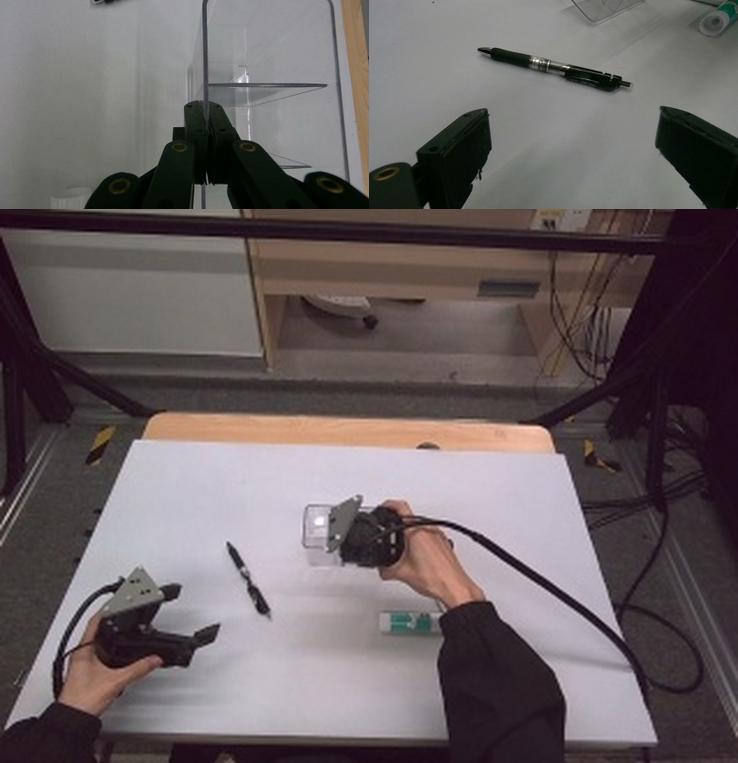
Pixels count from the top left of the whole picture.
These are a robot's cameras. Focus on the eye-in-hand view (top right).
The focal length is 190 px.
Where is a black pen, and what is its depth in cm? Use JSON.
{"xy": [553, 68], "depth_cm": 17.6}
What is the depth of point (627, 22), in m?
0.243
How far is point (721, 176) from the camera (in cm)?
6.0
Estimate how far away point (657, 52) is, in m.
0.210
